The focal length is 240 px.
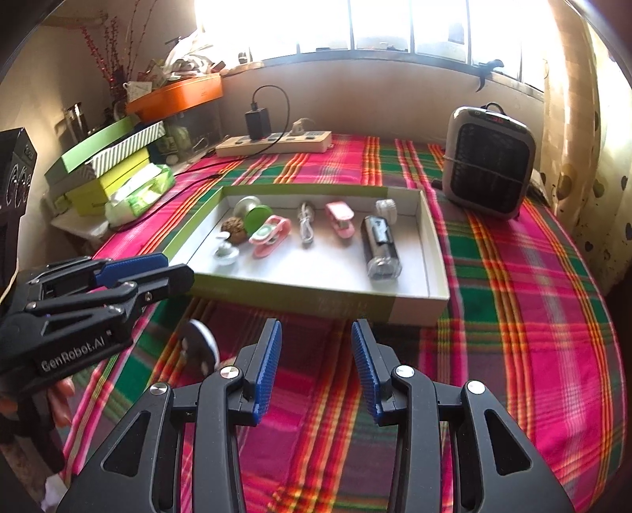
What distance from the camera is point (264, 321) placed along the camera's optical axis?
18.4 centimetres

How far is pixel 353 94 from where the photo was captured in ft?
1.538

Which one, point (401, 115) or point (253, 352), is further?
point (401, 115)

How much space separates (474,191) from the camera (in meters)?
0.243

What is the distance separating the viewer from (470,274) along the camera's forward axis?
0.644 ft

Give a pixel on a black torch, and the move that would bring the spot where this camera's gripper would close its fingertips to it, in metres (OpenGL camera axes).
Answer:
(380, 246), offset (0.054, 0.052, -0.070)

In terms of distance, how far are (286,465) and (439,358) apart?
0.124m

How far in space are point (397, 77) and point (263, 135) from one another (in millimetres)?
335

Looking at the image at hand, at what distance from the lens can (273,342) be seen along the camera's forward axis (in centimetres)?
10.1

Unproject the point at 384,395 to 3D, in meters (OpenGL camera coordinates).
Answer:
(0.024, -0.044, -0.070)

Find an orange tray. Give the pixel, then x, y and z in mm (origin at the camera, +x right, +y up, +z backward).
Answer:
(177, 94), at (-313, 392, -391)

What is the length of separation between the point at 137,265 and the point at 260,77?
0.606m

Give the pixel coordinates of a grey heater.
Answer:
(488,158)

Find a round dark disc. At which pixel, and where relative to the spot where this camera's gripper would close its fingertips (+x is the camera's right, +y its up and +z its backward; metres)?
(197, 347), offset (-0.080, -0.019, -0.016)

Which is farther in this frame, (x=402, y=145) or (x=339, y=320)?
(x=402, y=145)

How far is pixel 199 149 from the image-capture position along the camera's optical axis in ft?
1.817

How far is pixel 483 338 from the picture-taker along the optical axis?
151 millimetres

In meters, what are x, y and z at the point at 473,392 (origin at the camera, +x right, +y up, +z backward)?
(0.054, -0.043, -0.061)

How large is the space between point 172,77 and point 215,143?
0.251 m

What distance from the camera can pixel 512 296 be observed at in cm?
17.2

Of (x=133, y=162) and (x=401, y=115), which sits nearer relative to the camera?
(x=133, y=162)
